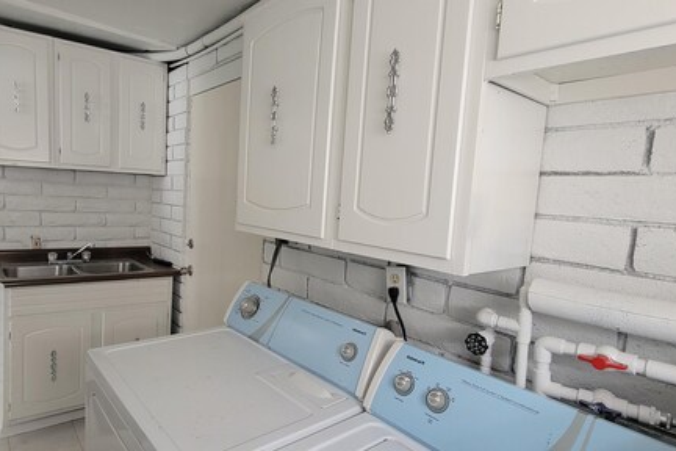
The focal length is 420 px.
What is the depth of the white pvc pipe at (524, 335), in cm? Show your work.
Opposite edges: (527, 283), (520, 387)
True span ≈ 24.2 cm
Span in the image = √((527 − 520)² + (387 − 283)²) = 104 px
Distance = focal length × true span ÷ span in the image = 420 × 24.2 ÷ 104 = 97.7 cm
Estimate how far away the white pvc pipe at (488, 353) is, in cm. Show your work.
Opposite edges: (487, 328), (488, 374)
True span ≈ 12.1 cm
Span in the image = √((488 − 487)² + (374 − 328)²) = 46 px
Distance = focal length × true span ÷ span in the image = 420 × 12.1 ÷ 46 = 110.5 cm
